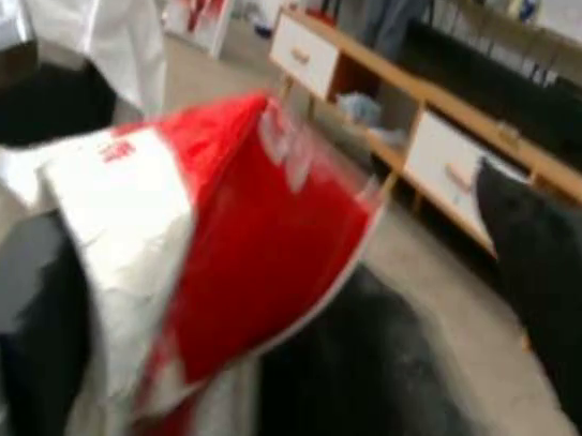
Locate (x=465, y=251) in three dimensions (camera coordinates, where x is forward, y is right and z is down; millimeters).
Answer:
(2103, 688, 95)

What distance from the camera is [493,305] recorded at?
177.1 centimetres

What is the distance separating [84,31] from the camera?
2.397ft

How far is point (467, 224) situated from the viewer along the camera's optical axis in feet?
5.747

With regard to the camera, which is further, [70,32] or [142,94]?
[142,94]

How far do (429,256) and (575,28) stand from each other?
153.5cm

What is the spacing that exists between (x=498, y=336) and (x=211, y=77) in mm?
1582

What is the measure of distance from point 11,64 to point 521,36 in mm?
3169

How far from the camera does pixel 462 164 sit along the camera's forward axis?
1787mm

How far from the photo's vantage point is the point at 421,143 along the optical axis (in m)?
1.920

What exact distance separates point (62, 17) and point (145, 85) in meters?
0.170

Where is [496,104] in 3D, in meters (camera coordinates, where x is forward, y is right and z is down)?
(1.970, 0.763, -0.321)

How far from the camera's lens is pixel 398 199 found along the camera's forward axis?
2252 mm

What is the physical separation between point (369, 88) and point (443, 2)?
1.510m

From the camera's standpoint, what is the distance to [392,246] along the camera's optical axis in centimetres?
180.7

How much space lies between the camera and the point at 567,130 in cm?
178.2

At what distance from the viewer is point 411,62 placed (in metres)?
2.281

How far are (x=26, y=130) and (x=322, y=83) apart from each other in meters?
1.619

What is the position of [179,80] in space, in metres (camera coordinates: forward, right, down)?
(2.262, -0.493, -0.456)
